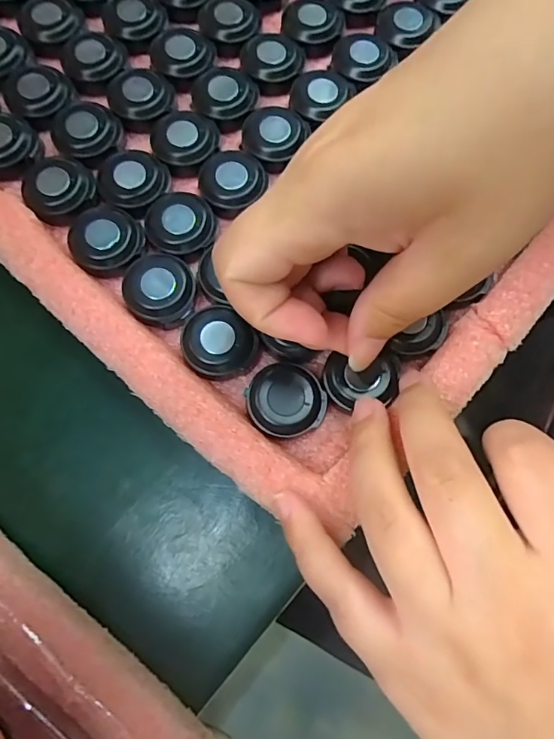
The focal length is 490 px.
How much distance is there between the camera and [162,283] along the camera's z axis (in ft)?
0.65

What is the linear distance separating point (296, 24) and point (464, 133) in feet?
0.54

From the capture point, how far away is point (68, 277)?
0.20 m

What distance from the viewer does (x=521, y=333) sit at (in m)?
0.19

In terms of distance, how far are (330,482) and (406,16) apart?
225 mm

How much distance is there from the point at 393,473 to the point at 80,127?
0.648 feet

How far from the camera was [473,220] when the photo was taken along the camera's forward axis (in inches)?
4.99

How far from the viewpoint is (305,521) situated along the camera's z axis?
163 mm

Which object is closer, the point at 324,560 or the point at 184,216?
the point at 324,560

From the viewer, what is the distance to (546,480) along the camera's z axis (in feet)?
0.44

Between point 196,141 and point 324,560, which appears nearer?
point 324,560

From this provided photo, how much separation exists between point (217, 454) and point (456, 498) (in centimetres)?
8.4

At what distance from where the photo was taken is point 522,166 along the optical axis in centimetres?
12.0

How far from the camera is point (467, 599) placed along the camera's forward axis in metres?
0.13

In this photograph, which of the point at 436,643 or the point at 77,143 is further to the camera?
the point at 77,143

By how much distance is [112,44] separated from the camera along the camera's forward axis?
9.08 inches

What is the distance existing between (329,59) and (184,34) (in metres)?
0.07

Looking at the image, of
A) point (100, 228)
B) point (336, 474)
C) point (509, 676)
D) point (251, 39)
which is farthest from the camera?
point (251, 39)

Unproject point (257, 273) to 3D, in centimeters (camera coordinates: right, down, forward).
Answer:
(-0.6, -2.9, 14.5)

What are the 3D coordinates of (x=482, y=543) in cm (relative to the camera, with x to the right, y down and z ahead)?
(5.6, 4.7, 13.2)

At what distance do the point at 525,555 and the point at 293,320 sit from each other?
0.09 m

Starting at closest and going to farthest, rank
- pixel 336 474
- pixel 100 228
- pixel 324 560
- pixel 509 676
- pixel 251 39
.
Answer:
pixel 509 676, pixel 324 560, pixel 336 474, pixel 100 228, pixel 251 39

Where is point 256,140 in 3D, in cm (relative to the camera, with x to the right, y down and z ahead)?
(-0.9, -10.3, 21.9)
